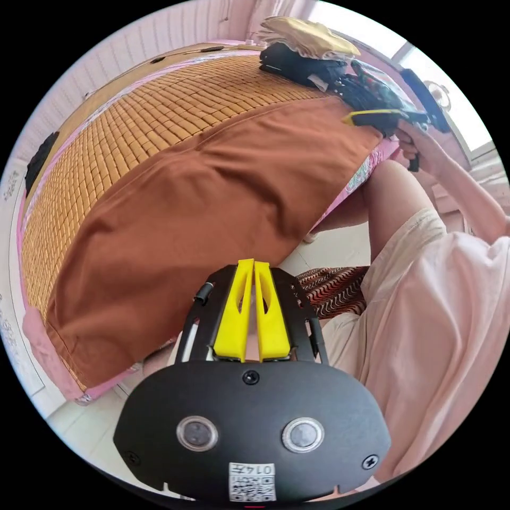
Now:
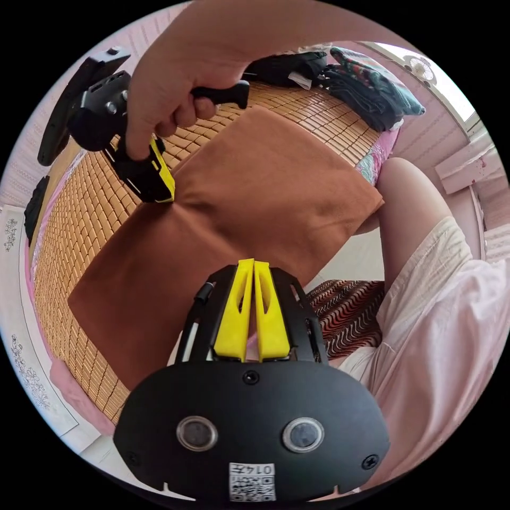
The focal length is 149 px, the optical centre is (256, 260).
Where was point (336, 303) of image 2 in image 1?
[321, 282]
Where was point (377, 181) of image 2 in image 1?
[370, 175]
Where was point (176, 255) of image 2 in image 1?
[192, 185]
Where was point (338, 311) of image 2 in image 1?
[322, 287]
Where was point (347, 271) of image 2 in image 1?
[333, 264]
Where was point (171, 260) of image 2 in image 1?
[187, 188]
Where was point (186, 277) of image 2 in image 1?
[198, 203]
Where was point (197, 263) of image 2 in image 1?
[211, 193]
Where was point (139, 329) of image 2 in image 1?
[136, 247]
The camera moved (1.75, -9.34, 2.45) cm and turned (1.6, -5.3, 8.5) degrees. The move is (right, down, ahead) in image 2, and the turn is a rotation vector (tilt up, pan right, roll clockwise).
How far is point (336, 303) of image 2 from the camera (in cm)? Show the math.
Match in image 1: (321, 282)
Lens distortion: too large to triangulate
Depth ≈ 47.5 cm
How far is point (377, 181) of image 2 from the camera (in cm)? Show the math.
Match in image 1: (370, 175)
Lens distortion: too large to triangulate
Depth ≈ 29.9 cm
